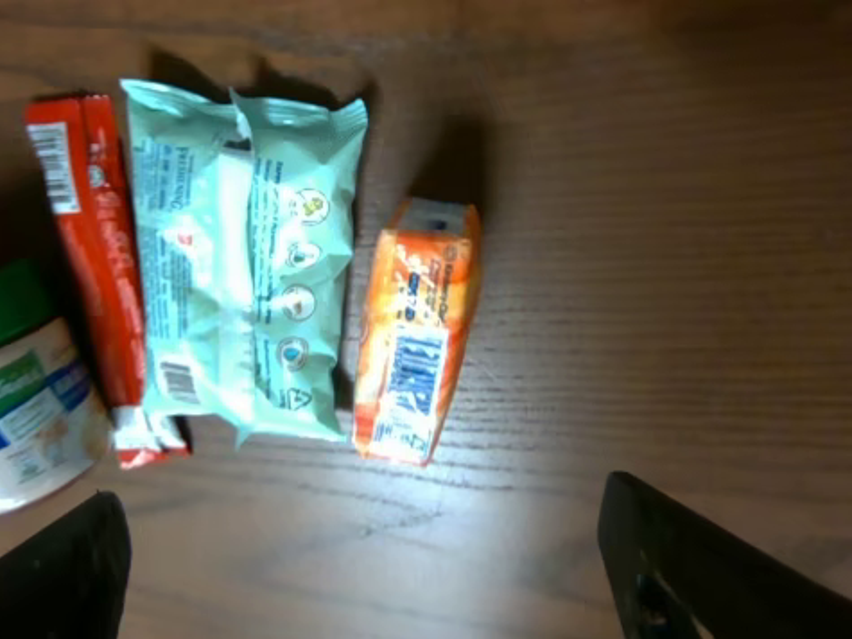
Once the photo is flipped left to right, which side of the frame holds the pale green packet located at x=244, y=167, right or left?
Answer: right
If the image were rotated 180 degrees, which side would the pale green packet located at x=244, y=167 be on, right or left?
Answer: right
